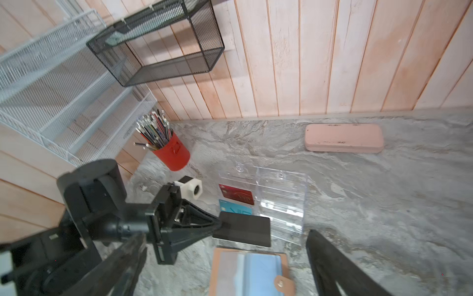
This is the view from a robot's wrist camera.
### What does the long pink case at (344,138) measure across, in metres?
0.073

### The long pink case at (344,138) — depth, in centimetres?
41.8

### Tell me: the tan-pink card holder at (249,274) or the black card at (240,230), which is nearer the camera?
black card

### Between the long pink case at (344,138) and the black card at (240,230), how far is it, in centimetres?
35.2

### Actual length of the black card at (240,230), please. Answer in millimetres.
75

